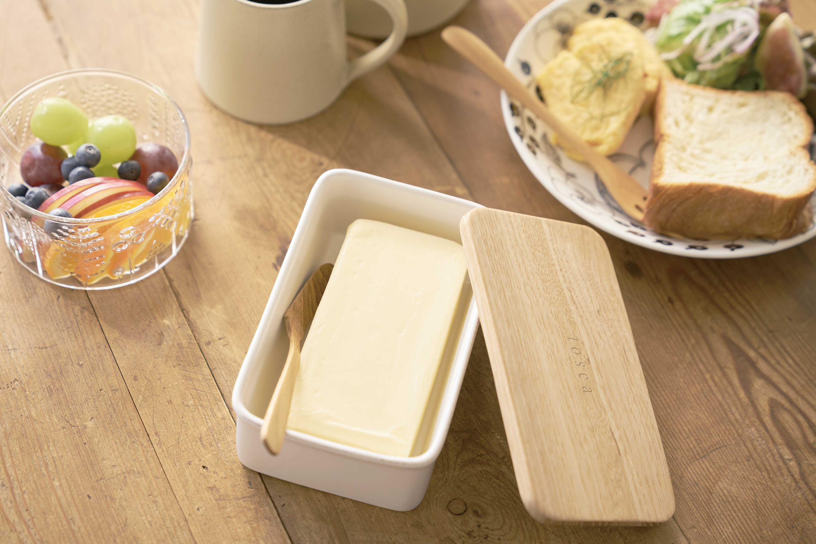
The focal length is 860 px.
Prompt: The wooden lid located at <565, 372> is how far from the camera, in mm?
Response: about 382 mm

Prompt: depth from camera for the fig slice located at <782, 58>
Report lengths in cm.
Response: about 52.7 cm

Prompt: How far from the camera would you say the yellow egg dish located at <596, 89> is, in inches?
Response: about 20.6 in

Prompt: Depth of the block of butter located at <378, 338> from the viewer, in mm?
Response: about 400 mm

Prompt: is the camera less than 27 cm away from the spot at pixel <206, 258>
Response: no

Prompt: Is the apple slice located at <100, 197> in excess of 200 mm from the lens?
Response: yes

